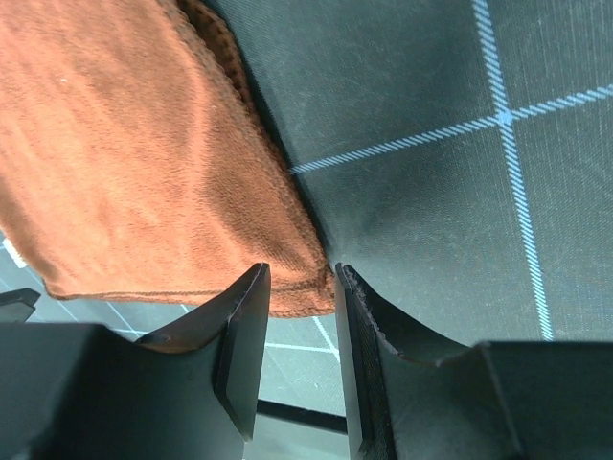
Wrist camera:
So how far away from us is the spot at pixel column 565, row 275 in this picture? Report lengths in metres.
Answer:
0.122 m.
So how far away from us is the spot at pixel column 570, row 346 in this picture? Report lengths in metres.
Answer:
0.034 m.
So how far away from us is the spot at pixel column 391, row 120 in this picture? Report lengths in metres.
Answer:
0.116 m.
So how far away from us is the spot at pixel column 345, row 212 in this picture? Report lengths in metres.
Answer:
0.146 m.
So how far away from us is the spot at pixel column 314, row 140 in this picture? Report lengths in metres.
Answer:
0.132 m.
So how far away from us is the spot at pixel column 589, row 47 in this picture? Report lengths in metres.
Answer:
0.085 m.
